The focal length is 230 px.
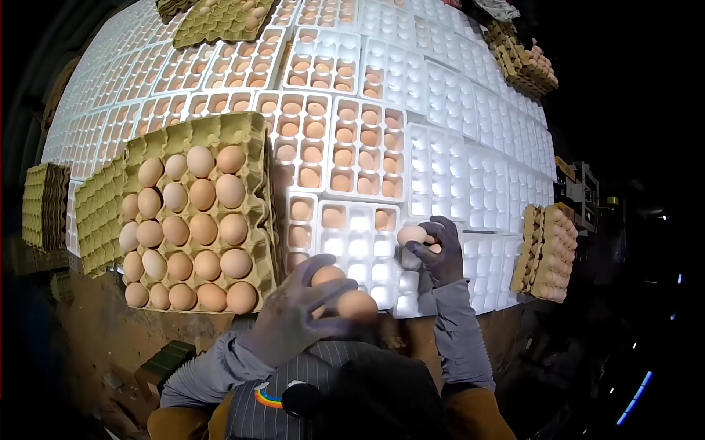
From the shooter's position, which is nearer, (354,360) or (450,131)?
(354,360)

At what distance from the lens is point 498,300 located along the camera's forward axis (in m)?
0.55

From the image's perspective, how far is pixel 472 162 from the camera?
548 mm

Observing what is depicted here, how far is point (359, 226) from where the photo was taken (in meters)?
0.52

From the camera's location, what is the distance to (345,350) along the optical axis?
261mm

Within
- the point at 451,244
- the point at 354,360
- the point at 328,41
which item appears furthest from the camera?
the point at 328,41

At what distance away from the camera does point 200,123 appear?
278 mm

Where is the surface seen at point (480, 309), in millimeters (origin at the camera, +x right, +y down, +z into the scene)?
(409, 275, 536)

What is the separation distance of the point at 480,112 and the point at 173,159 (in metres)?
0.80

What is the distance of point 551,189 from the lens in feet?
2.03

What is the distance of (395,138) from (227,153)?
1.316 feet

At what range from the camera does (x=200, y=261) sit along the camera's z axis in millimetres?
263

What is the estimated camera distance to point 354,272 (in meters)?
0.52

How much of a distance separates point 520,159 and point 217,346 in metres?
0.94

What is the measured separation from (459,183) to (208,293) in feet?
1.99

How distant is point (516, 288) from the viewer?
545 millimetres

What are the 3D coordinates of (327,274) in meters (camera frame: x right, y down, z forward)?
(-0.019, 0.073, 0.279)

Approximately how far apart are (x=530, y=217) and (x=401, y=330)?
3.482ft

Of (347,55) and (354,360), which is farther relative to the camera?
(347,55)

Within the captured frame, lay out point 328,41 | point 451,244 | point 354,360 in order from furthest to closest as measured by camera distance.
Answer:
point 328,41 > point 451,244 > point 354,360

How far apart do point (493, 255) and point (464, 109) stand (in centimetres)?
44.4

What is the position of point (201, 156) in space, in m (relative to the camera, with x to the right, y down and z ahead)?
(-0.198, -0.085, 0.262)
